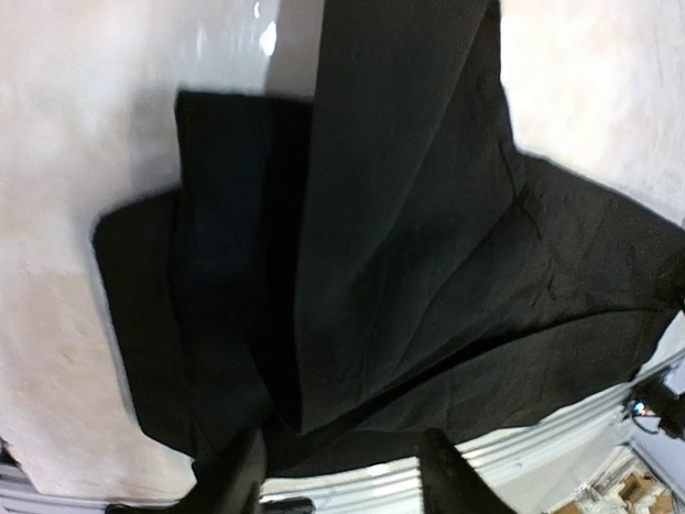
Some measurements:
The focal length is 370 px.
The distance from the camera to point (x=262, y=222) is 6.2 in.
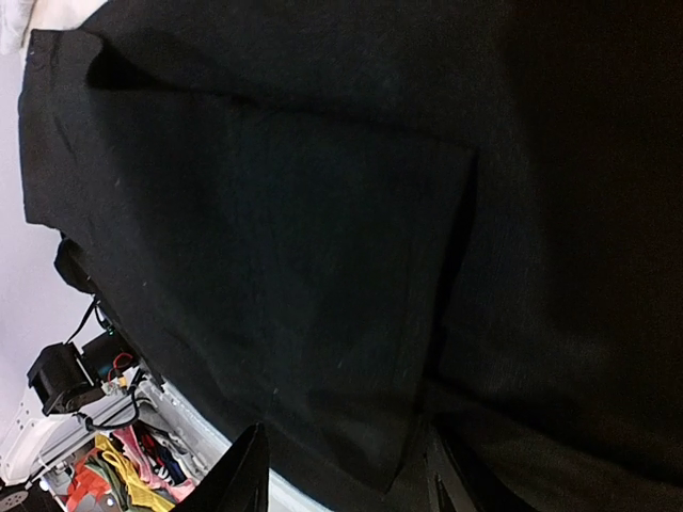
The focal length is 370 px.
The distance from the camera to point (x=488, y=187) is 2.2 in.
